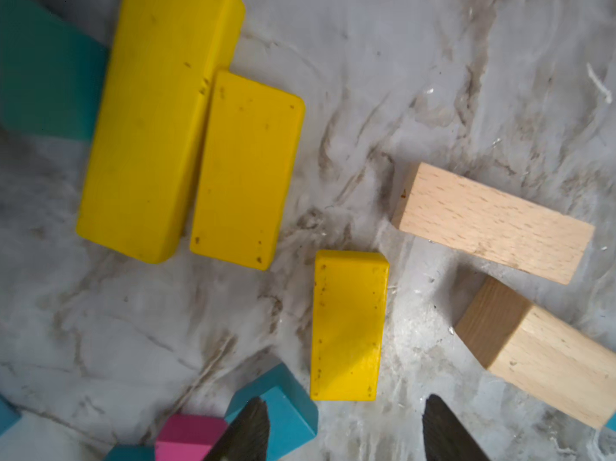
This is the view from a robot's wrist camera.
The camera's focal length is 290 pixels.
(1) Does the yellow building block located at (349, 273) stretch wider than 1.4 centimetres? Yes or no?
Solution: yes
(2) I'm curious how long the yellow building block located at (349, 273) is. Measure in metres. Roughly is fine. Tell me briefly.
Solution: Lengthwise, the yellow building block located at (349, 273) comes in at around 0.06 metres.
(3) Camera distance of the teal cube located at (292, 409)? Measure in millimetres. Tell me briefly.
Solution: Along the camera's viewing axis, the teal cube located at (292, 409) is 122 millimetres out.
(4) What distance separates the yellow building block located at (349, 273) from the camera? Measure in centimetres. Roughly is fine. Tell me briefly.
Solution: The yellow building block located at (349, 273) has a depth from the camera of 11 centimetres.
